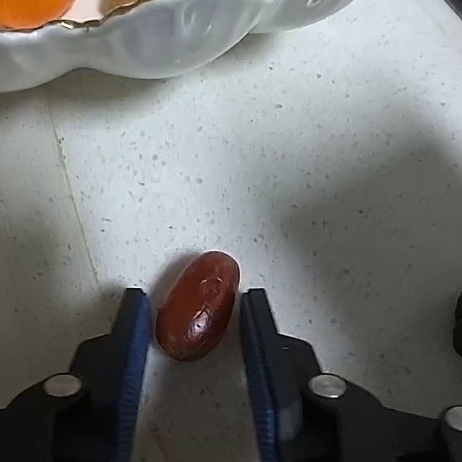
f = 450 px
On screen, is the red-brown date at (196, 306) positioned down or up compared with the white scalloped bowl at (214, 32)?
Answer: Down
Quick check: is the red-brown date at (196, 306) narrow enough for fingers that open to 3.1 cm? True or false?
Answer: True
